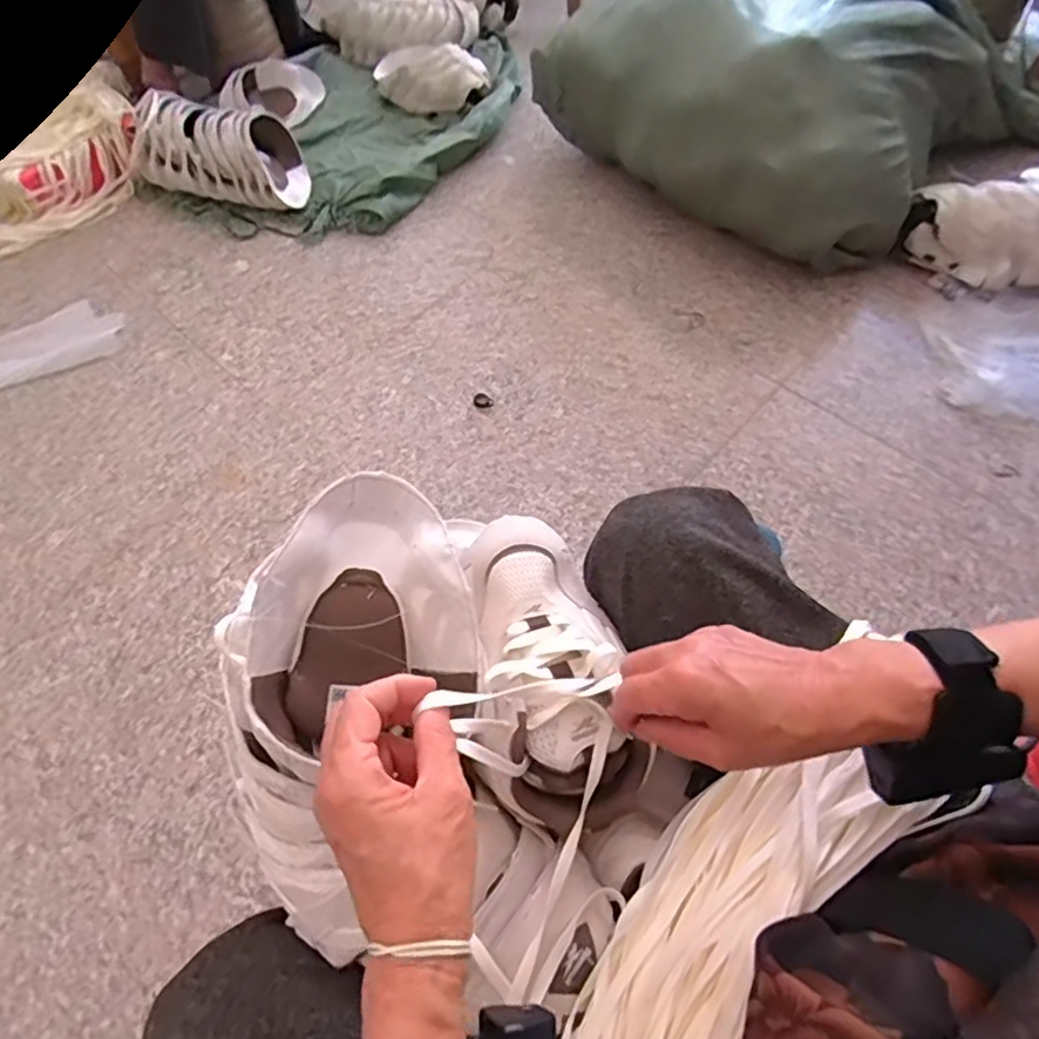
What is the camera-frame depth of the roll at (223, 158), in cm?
136.5
